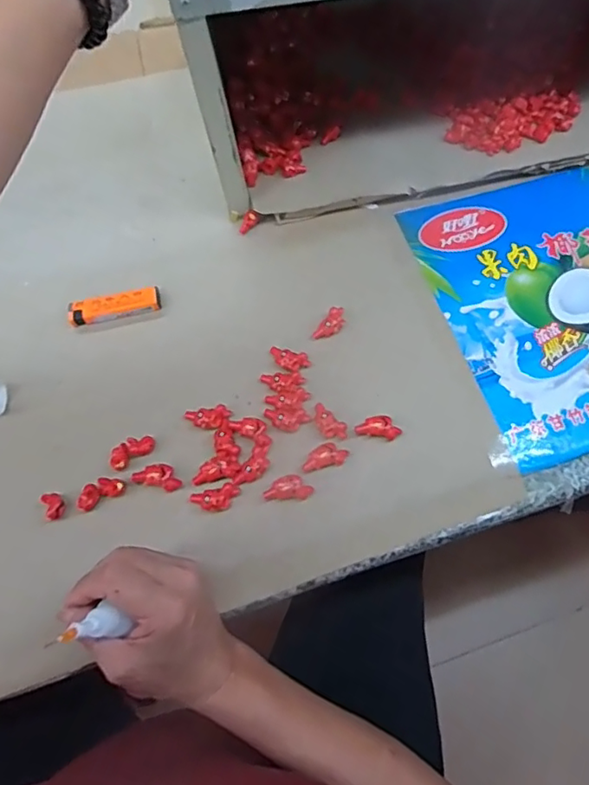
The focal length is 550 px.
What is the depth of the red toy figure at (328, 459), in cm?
45.7
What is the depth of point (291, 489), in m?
0.44
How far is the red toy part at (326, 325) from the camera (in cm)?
51.2
